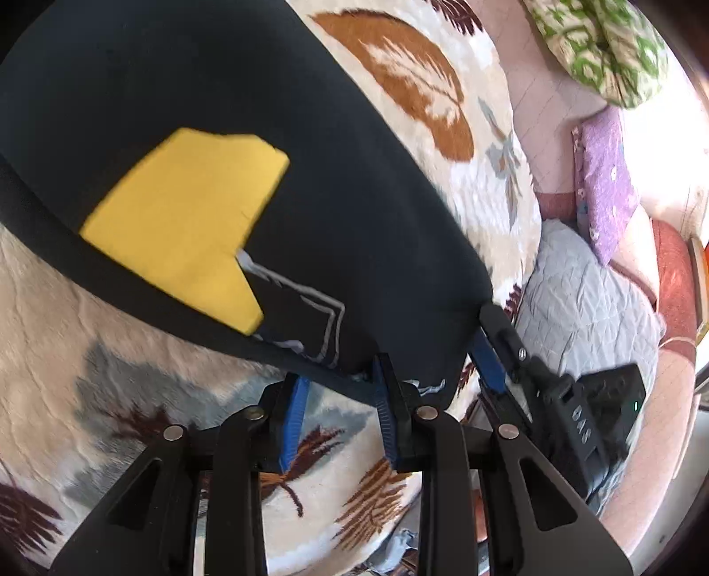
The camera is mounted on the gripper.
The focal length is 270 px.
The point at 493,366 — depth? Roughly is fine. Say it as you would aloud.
Seventeen centimetres

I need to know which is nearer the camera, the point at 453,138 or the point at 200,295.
The point at 200,295

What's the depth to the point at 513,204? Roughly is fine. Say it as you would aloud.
Twenty-nine centimetres

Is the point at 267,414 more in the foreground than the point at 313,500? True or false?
True

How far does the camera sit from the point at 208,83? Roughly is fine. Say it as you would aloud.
Six centimetres

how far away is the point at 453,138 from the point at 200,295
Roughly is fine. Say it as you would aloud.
Twenty centimetres

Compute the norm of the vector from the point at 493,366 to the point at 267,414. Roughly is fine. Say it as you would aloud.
Sixteen centimetres

